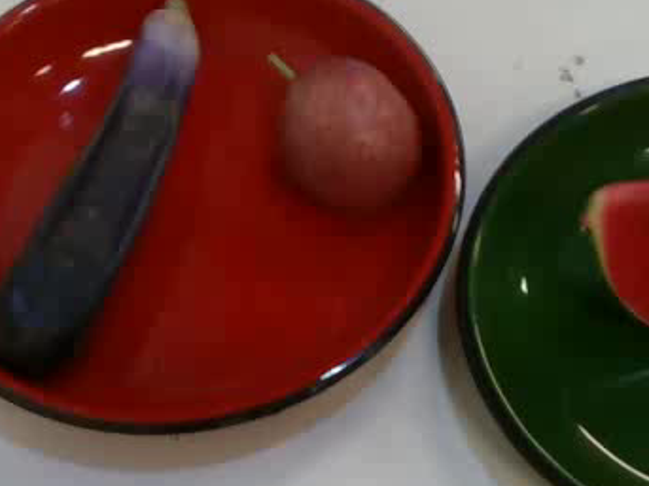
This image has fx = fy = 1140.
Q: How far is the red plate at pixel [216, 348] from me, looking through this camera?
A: ~48.0cm
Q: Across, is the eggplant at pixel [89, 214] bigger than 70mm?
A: nope
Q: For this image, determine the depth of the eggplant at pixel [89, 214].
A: ~46.8cm
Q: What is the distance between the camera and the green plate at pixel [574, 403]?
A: ~45.3cm
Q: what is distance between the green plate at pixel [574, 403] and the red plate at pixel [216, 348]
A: ~14.9cm
